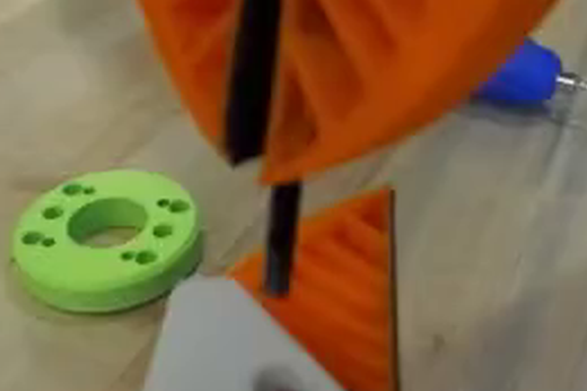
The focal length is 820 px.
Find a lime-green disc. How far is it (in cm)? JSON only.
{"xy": [109, 233], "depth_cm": 42.2}
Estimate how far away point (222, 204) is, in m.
0.449
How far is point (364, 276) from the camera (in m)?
0.137
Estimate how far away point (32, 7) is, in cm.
62.5
